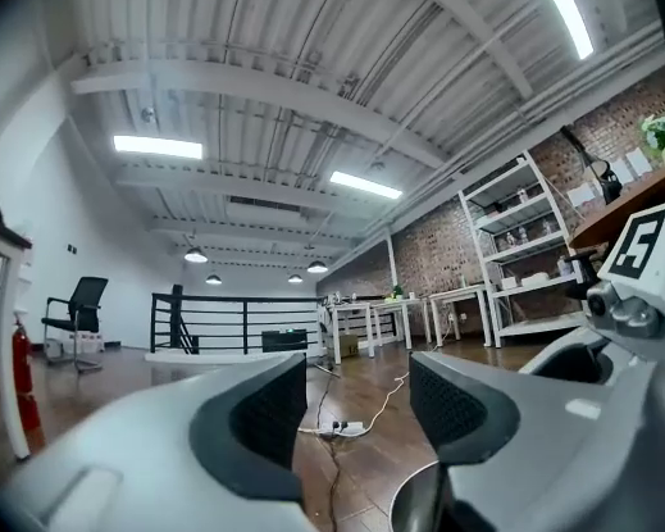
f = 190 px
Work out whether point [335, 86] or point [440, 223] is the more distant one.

point [440, 223]

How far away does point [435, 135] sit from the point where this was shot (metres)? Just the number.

2.3

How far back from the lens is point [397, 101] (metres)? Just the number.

1.9

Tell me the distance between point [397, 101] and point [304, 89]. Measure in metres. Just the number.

1.2

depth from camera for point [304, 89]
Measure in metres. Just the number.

1.7

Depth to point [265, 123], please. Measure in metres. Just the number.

2.2

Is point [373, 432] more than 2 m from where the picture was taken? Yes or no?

No

